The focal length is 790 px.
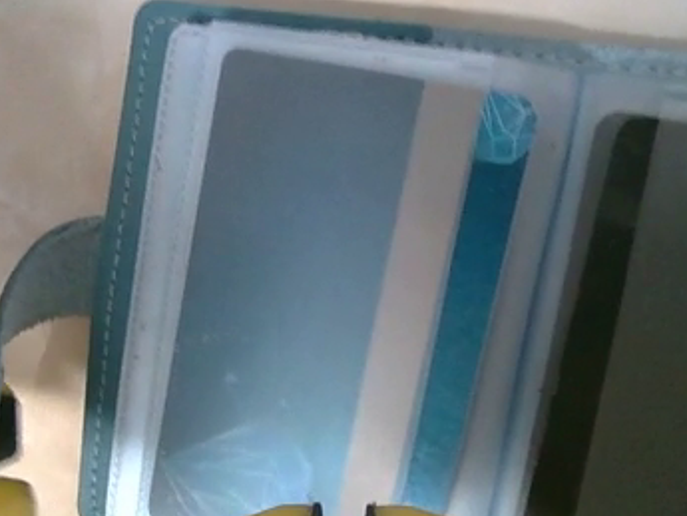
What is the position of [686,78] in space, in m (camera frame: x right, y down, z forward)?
(0.045, -0.023, 0.102)

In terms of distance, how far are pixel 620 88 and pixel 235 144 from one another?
0.197 ft

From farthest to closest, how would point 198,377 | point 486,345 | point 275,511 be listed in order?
point 198,377
point 486,345
point 275,511

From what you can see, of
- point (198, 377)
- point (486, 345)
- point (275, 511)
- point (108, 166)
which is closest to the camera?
point (275, 511)

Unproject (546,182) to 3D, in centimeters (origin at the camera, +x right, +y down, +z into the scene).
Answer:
(2.7, -1.0, 10.4)

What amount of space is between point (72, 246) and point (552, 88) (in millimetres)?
92

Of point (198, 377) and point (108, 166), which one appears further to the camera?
point (108, 166)

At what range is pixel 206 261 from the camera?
132mm

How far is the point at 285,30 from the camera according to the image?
0.13 metres

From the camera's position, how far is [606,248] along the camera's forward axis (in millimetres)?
101

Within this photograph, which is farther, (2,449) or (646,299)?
(2,449)

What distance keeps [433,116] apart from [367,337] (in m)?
0.03

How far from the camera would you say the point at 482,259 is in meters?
0.11

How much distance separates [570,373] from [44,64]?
12.3 cm

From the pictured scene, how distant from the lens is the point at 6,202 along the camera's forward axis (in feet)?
0.56

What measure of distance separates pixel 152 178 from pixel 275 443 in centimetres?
5.1

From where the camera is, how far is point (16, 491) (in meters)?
0.12

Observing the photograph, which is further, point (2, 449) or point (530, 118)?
point (2, 449)

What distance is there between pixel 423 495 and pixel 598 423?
0.093 ft

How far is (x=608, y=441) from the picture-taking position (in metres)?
0.10

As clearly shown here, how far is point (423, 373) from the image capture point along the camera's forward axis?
0.374 ft

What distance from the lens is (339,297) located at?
12.0cm

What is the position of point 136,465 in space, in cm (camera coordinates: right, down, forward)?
(-3.8, 3.8, 14.3)
